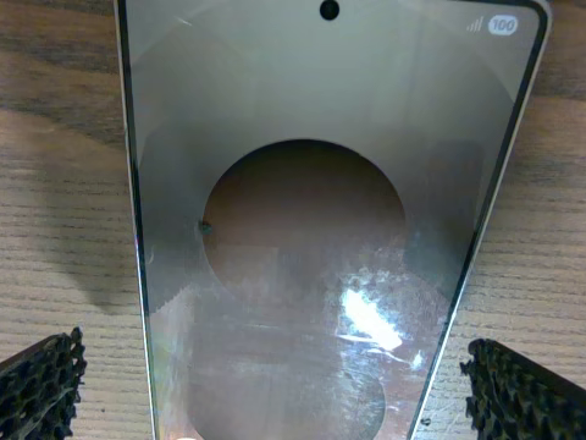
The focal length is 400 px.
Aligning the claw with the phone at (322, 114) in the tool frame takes 0.4 in right and 2.2 in up.
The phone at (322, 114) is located 2.3 in from the end effector's fingertips.
